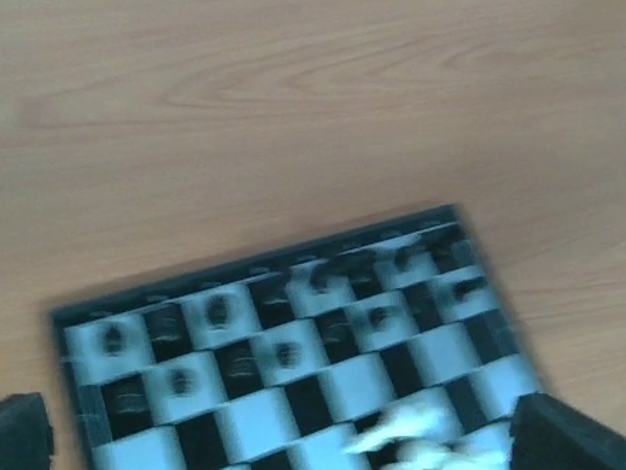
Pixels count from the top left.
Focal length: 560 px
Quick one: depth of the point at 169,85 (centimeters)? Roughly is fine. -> Around 39 cm
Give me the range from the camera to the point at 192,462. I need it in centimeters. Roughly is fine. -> Around 29 cm
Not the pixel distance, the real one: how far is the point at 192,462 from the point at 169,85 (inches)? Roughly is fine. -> Around 10 in
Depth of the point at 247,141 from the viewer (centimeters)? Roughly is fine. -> Around 39 cm
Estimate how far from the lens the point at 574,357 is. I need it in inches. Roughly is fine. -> Around 16 in
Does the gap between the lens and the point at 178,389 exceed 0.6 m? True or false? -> False
